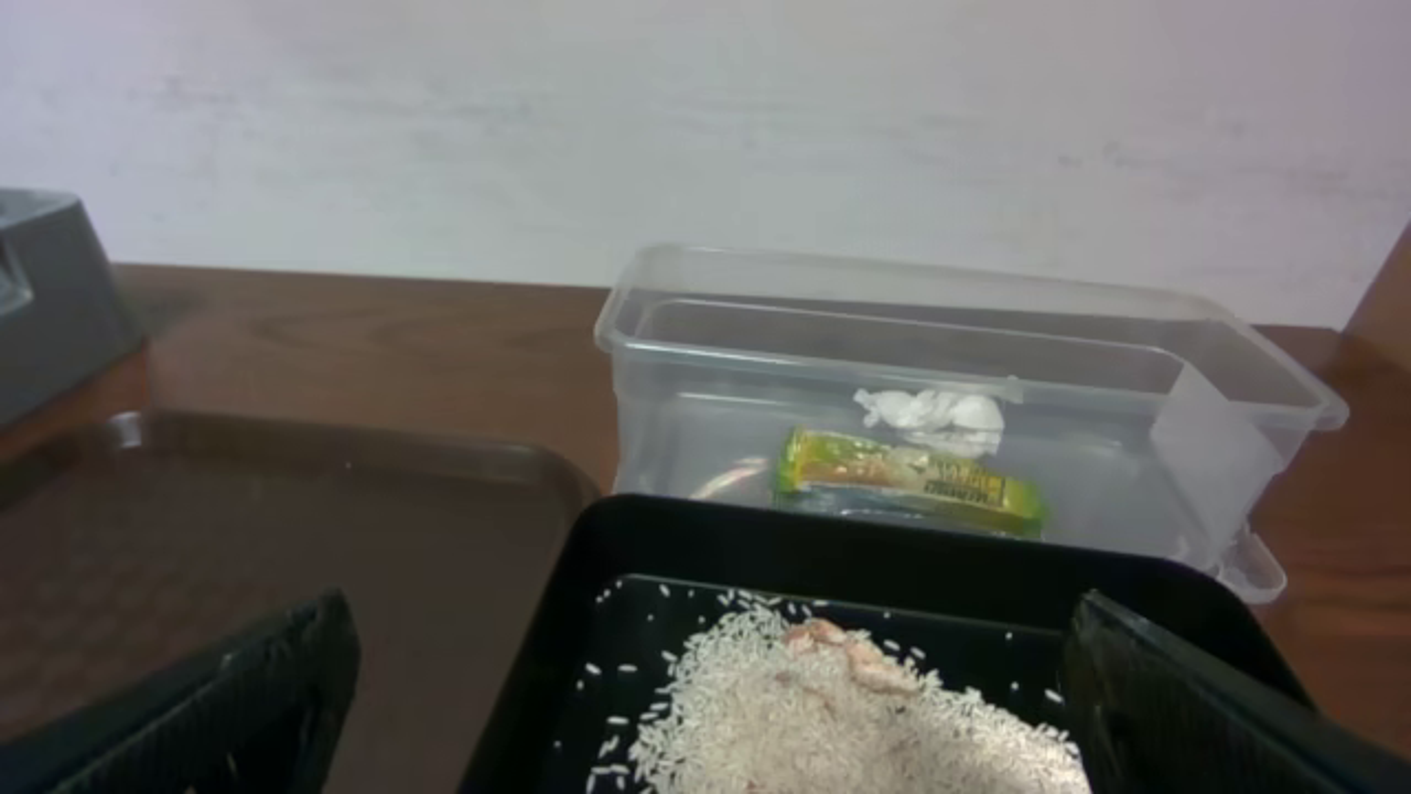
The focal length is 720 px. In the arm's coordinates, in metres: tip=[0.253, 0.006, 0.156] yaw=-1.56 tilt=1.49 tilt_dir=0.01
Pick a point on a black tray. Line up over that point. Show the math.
Black tray: at (957, 594)
Where the gripper would land: below the image
Offset right in the image ≈ 0.113 m
Offset up in the image ≈ 0.162 m
Image right, in the arm's axes = (cos(yaw), sin(yaw)) = (cos(-1.56), sin(-1.56)) = (0.011, -1.000)
Image up, in the arm's axes = (-sin(yaw), cos(yaw)) = (1.000, 0.011)
Move = offset right * image right + offset up * image up = 0.113 * (0.011, -1.000) + 0.162 * (1.000, 0.011) = (0.163, -0.111) m
Target = tip + move = (0.253, 0.006) + (0.163, -0.111) = (0.416, -0.105) m
Distance to move = sqrt(0.163^2 + (-0.111)^2) = 0.197 m
Lined up before the move (within 0.02 m)? 0.197 >= 0.02, so no
